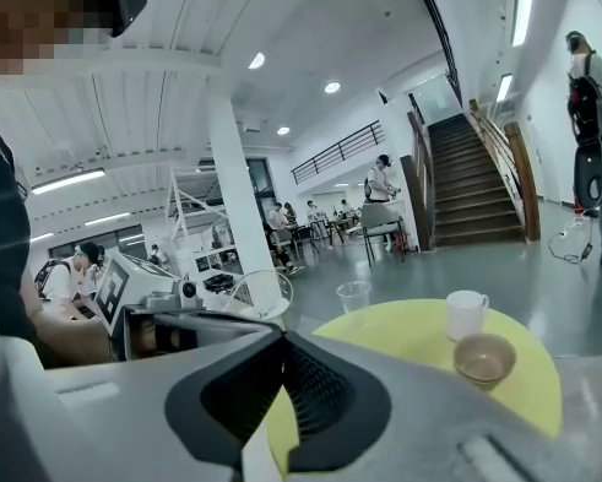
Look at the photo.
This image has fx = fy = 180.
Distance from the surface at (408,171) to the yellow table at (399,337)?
The distance is about 8.0 feet.
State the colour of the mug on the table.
White
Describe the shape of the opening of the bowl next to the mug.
Round
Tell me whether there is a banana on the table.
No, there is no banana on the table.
